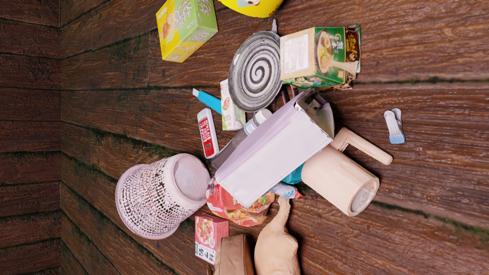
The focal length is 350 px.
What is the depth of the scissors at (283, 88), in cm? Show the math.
Opposite edges: (274, 18), (254, 114)
Real size across the line of sight ≈ 21.5 cm
Size in pixels = √((274 - 254)² + (114 - 18)²) = 98 px
Distance from the camera = focal length × real size / size in pixels = 350 × 21.5 / 98 = 76.8 cm
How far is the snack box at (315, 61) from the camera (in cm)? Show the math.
Opposite edges: (280, 57), (360, 57)
Real size across the line of sight ≈ 14.1 cm
Size in pixels = 360 - 280 = 80 px
Distance from the camera = focal length × real size / size in pixels = 350 × 14.1 / 80 = 61.7 cm
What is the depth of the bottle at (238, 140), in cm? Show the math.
Opposite edges: (212, 165), (268, 109)
Real size across the line of sight ≈ 18.2 cm
Size in pixels = √((268 - 212)² + (165 - 109)²) = 79 px
Distance from the camera = focal length × real size / size in pixels = 350 × 18.2 / 79 = 80.6 cm
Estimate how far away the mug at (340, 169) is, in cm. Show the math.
Opposite edges: (307, 160), (367, 206)
Real size across the line of sight ≈ 13.0 cm
Size in pixels = √((367 - 307)² + (206 - 160)²) = 76 px
Distance from the camera = focal length × real size / size in pixels = 350 × 13.0 / 76 = 59.9 cm
